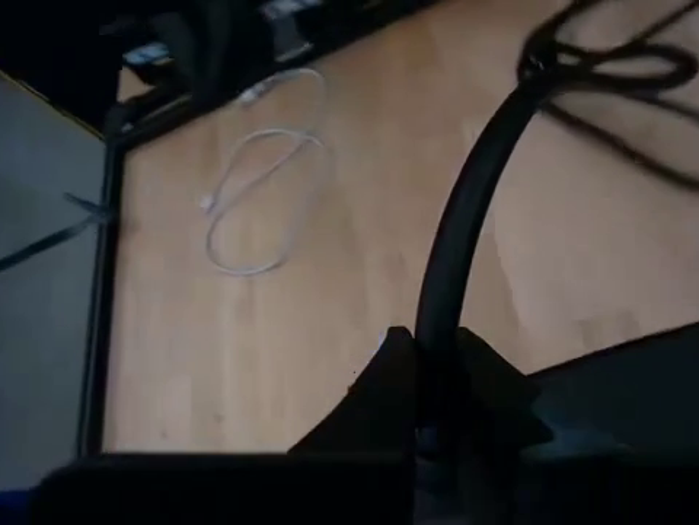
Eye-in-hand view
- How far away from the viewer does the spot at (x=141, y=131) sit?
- Somewhere near 73.5cm.
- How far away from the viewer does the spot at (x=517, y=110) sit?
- Somewhere near 11.6cm.
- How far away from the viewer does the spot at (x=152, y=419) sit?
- Somewhere near 53.8cm.
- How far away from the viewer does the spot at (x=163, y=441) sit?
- Somewhere near 51.9cm.
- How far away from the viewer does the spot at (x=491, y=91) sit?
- Somewhere near 50.0cm.
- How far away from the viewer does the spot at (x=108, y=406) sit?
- Somewhere near 57.5cm.
